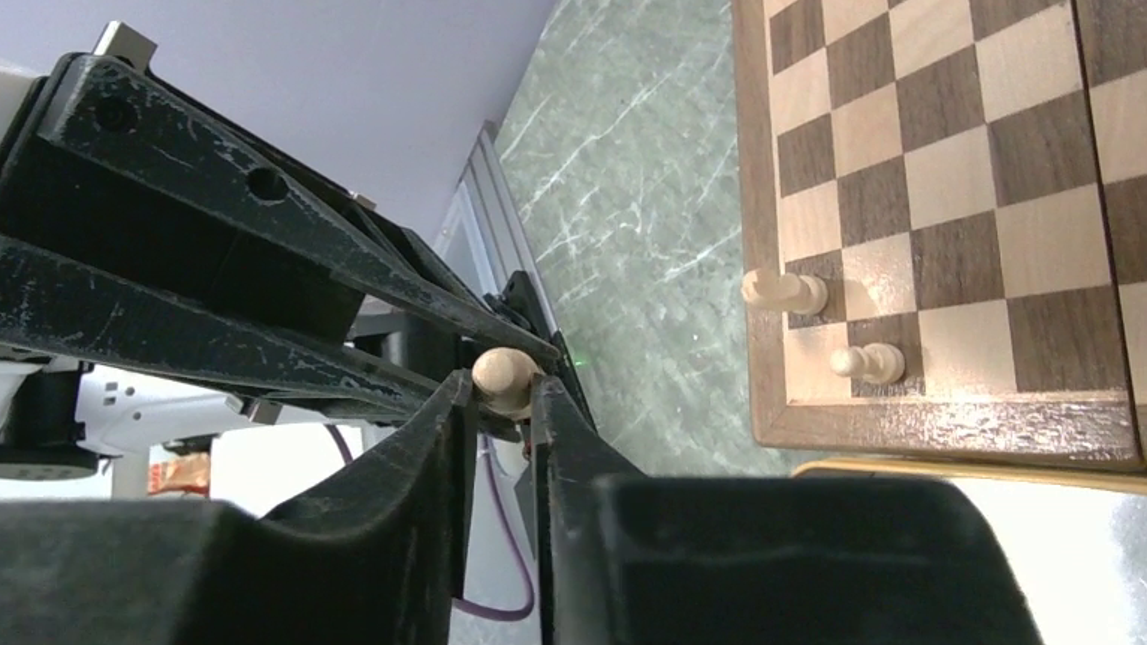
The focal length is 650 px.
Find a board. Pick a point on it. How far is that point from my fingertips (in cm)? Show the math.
Where the fingertips would meet: pixel (508, 384), depth ≈ 14.9 cm
Board: pixel (924, 192), depth ≈ 23.9 cm
Forward = object depth − fingertip depth = 23.9 − 14.9 = 9.0 cm
Right of the fingertips ≈ 15.1 cm
Down from the fingertips ≈ -5.9 cm
Total distance = √(forward² + right² + down²) = √(9.0² + 15.1² + (-5.9)²) = 18.5 cm
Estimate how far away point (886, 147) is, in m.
0.254
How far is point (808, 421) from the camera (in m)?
0.275
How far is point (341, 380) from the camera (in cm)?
15.5
